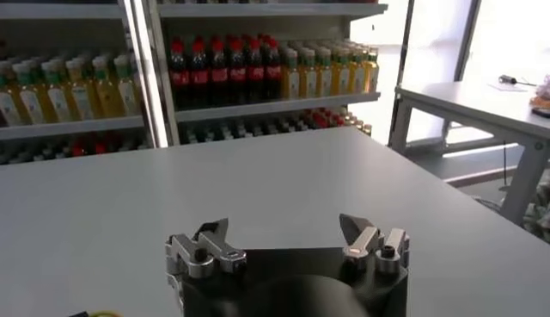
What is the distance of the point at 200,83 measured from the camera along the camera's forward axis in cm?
105.8

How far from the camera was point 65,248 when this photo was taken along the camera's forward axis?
0.312 metres

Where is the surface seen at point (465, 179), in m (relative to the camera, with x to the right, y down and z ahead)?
(0.935, 0.099, 1.395)

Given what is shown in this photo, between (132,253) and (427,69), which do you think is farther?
(427,69)

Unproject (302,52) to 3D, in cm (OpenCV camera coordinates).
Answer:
(9.9, -42.6, 112.6)

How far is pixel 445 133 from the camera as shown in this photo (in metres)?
2.315

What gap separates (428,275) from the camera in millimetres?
271

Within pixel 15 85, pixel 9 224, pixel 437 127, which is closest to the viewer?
pixel 9 224

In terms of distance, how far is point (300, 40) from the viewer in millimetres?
1384

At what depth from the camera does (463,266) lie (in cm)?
28.0

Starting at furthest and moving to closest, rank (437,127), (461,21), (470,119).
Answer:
1. (437,127)
2. (461,21)
3. (470,119)

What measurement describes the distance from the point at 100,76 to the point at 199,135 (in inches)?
17.00

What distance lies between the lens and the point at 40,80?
37.05 inches

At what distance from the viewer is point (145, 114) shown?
3.075 feet

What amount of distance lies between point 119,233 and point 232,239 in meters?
0.136

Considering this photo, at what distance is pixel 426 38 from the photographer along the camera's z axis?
1.925 metres

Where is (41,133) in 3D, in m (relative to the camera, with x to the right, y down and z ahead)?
(-0.808, -0.088, 0.952)

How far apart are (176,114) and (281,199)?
787mm

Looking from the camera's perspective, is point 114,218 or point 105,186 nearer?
point 114,218

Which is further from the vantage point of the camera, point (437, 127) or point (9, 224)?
point (437, 127)

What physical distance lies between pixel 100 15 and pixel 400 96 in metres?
1.083

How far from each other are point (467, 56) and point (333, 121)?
146.6 centimetres

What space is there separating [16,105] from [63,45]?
36.3 cm
